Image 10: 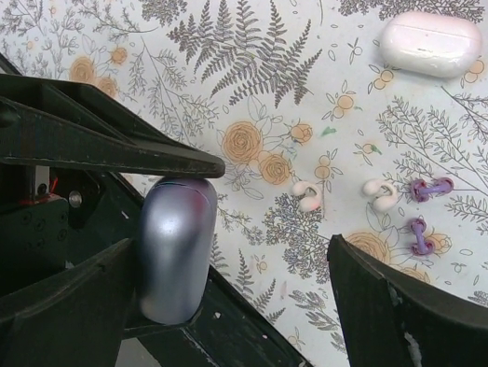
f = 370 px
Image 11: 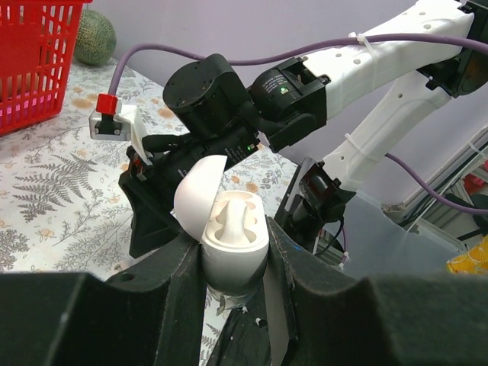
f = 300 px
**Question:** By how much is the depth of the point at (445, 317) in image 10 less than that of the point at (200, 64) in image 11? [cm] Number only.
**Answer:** 20.2

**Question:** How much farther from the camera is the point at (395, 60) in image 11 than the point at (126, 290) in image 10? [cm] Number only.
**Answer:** 19.7

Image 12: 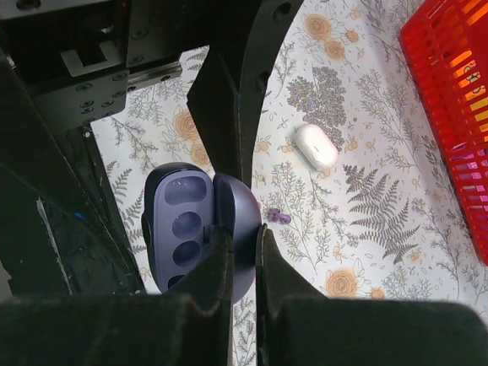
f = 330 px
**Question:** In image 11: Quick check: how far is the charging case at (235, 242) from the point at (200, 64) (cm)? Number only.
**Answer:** 22.0

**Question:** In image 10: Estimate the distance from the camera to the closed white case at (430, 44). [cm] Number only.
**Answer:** 26.2

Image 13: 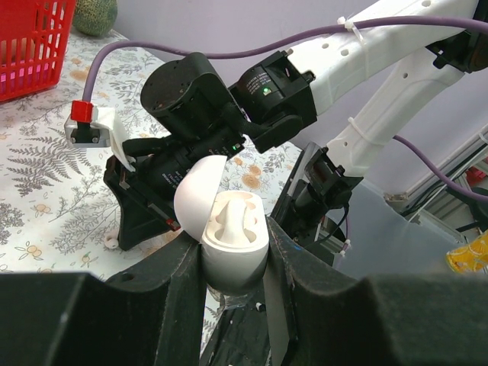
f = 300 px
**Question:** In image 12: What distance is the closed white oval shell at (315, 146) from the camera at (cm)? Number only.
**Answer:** 42.8

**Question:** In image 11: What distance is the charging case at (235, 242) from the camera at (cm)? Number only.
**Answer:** 9.8

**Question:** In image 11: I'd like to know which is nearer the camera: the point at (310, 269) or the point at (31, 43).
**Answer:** point at (310, 269)

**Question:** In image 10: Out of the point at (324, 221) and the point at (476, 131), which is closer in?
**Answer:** point at (476, 131)

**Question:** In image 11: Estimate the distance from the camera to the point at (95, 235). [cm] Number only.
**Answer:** 42.0

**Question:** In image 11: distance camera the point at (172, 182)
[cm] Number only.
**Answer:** 32.3

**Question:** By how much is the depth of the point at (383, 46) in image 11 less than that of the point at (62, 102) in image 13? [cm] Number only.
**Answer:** 21.1

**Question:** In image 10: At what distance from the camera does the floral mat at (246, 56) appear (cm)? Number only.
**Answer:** 34.1

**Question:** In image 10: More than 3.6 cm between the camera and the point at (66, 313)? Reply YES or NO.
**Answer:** YES

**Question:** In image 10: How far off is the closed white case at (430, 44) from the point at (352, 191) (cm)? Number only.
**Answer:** 12.1

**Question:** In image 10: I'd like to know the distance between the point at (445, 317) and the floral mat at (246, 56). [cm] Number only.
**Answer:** 30.8

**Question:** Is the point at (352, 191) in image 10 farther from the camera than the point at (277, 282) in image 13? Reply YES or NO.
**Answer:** YES

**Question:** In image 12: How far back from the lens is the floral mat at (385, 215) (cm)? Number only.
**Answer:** 46.2

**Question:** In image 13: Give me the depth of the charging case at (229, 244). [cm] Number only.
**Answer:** 9.8

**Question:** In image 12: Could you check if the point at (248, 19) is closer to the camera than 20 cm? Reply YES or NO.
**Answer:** YES

